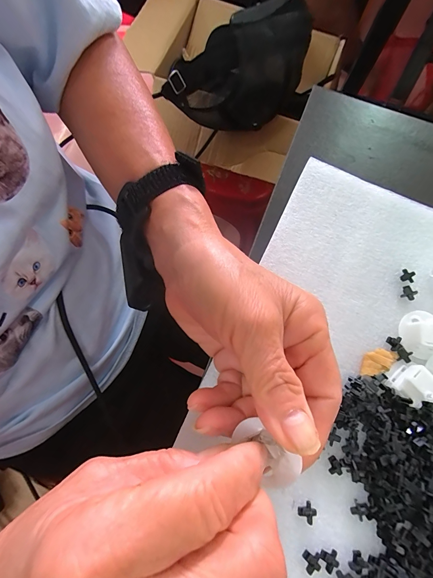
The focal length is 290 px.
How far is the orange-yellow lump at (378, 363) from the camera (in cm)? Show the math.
Edges: (359, 368), (397, 355)
Real size ≈ 2.7 cm
Size in the image = √((397 − 359)² + (368 − 355)²) = 40 px
Distance = focal length × real size ÷ size in the image = 290 × 2.7 ÷ 40 = 19.6 cm
